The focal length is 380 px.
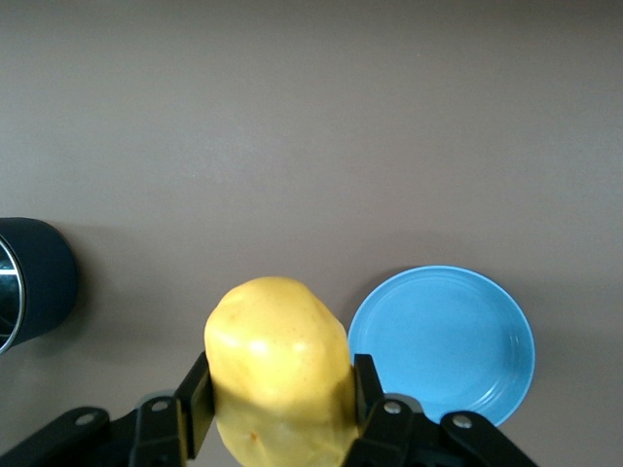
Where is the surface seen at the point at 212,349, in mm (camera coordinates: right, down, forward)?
(-36, 41, 134)

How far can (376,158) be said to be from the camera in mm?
423

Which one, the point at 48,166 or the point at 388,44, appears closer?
the point at 388,44

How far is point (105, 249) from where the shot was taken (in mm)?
479

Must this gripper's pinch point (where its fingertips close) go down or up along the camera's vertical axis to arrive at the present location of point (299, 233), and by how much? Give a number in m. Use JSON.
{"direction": "up", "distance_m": 0.061}

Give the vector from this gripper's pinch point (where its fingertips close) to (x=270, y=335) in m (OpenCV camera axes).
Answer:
(-0.004, -0.026, -0.037)

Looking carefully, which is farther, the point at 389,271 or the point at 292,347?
the point at 389,271

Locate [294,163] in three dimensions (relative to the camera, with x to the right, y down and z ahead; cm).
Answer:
(-2.3, -8.2, 43.7)

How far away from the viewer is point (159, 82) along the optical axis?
0.453 metres

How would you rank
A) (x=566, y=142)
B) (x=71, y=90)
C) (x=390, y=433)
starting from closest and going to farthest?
(x=390, y=433) → (x=566, y=142) → (x=71, y=90)

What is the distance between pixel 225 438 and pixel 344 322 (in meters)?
0.315

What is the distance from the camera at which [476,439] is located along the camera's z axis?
99 millimetres

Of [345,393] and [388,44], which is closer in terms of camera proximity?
[345,393]

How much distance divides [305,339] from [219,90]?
15.42 inches

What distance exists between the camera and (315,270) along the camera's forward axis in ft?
1.454

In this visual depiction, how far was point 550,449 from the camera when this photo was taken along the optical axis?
0.419 metres

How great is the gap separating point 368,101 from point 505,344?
0.308 meters

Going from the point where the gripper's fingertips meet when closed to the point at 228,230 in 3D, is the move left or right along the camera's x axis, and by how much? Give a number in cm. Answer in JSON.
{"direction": "left", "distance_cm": 9.2}

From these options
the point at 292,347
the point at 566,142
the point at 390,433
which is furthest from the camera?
the point at 566,142

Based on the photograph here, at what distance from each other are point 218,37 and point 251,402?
43.5 cm

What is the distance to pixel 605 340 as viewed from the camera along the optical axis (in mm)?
403

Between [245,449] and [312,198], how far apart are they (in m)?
0.328

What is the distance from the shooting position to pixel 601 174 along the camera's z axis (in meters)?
0.392

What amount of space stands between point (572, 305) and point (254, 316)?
0.410 m

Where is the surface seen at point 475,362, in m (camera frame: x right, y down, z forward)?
(0.180, 0.142, 0.418)

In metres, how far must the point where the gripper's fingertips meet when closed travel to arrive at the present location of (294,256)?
0.284

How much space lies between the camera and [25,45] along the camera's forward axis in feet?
1.552
